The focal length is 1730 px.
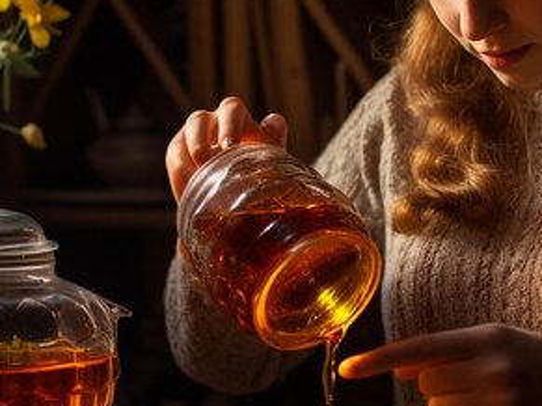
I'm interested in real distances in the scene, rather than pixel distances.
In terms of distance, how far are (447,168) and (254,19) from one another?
2.91ft

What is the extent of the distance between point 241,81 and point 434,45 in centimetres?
79

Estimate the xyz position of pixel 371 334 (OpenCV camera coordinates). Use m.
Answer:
(0.14, 0.18, 2.35)

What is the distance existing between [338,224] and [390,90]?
575mm

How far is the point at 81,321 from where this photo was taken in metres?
1.36

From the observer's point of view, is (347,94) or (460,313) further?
(347,94)

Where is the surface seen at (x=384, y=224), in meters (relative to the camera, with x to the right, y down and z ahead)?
(0.12, 0.02, 1.79)

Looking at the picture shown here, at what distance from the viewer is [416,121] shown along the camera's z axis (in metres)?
1.78

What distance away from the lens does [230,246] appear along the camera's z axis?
50.3 inches

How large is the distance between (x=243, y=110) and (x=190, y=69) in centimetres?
106

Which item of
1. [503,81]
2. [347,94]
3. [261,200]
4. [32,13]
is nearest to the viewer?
[261,200]

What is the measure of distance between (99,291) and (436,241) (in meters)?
1.25

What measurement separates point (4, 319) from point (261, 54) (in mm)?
1238

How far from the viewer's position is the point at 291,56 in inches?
98.7

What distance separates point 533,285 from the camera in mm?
1599

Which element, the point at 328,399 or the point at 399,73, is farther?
the point at 399,73

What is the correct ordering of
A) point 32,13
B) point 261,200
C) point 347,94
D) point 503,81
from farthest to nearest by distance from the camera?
1. point 347,94
2. point 32,13
3. point 503,81
4. point 261,200

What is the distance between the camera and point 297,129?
2499 mm

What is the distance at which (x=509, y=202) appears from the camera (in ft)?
5.50

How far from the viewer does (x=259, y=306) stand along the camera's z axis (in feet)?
4.18

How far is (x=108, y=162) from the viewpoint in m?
2.65

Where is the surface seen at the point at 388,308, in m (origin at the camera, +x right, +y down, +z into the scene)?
(0.12, 0.10, 1.70)

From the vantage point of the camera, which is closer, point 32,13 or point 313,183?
point 313,183
